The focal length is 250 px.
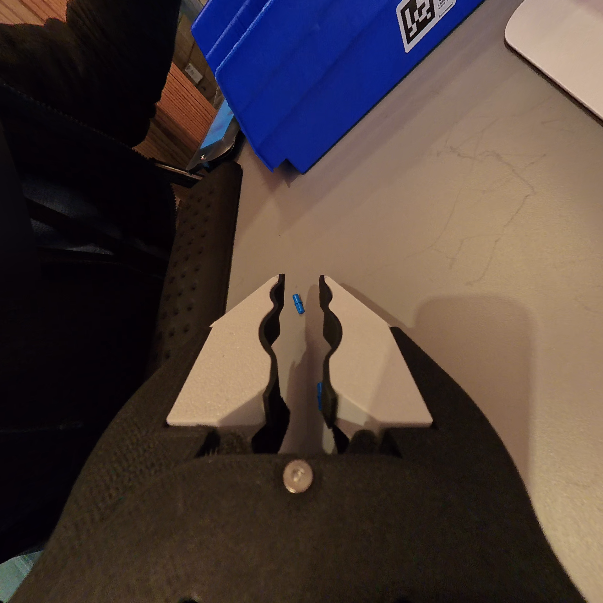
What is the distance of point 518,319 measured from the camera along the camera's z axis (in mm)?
116

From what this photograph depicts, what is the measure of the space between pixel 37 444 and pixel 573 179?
366 millimetres

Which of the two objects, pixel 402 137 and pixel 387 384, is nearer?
pixel 387 384

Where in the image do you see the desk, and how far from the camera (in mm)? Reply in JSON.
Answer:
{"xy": [424, 228], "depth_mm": 157}

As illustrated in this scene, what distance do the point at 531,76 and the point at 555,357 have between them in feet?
0.541

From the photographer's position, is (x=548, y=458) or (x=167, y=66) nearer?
(x=548, y=458)

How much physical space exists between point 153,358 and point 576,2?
0.393 meters

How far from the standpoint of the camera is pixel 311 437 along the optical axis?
153 millimetres

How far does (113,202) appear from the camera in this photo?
28.3 cm

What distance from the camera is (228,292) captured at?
252 mm

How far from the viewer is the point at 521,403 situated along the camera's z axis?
4.17 inches

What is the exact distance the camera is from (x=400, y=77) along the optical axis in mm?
205

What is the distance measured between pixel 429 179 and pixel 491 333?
0.106 metres

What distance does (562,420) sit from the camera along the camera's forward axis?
0.098 m

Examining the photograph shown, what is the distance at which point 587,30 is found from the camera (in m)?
0.136

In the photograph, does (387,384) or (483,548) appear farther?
(387,384)

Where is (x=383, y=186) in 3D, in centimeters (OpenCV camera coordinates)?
(6.1, -8.5, 18.6)

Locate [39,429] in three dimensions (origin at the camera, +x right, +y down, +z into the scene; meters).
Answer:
(-0.191, 0.093, 0.184)
